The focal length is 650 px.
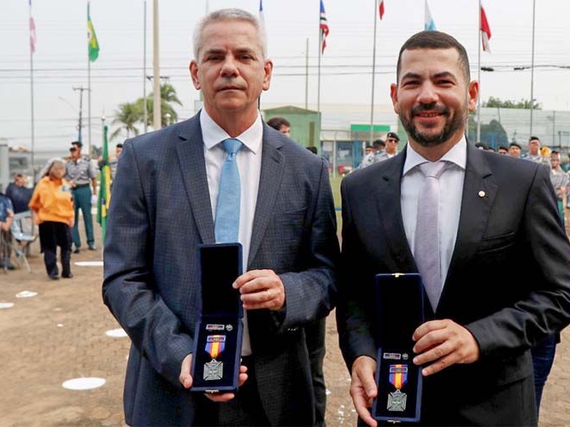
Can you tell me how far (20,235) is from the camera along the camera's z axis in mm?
11208

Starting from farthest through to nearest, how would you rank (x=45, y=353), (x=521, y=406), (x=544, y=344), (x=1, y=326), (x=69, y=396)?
(x=1, y=326) > (x=45, y=353) > (x=69, y=396) > (x=544, y=344) > (x=521, y=406)

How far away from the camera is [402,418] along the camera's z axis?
1.68m

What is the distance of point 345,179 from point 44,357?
4663 millimetres

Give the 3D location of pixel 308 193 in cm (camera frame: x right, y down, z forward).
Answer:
(8, -7, 218)

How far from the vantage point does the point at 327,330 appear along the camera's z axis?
22.5ft

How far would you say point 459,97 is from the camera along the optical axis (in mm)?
1908

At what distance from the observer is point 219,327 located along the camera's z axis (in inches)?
73.7

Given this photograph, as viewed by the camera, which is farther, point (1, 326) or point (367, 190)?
point (1, 326)

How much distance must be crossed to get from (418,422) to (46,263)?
9015 millimetres

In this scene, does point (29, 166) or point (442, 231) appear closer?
point (442, 231)

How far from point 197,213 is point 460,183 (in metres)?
0.81

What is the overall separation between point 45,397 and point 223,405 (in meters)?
3.31

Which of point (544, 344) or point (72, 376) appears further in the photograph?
point (72, 376)

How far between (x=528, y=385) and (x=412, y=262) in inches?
20.8

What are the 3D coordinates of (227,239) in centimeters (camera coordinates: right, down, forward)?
(-18, 8, 204)

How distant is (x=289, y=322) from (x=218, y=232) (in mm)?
356

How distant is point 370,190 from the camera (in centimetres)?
204

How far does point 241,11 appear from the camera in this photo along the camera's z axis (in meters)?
2.13

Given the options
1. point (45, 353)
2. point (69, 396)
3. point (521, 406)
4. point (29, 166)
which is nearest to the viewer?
point (521, 406)

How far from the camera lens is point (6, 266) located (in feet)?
35.3

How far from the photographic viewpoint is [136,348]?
6.73ft

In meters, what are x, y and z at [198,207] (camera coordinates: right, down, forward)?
(-0.27, -0.02, 2.05)
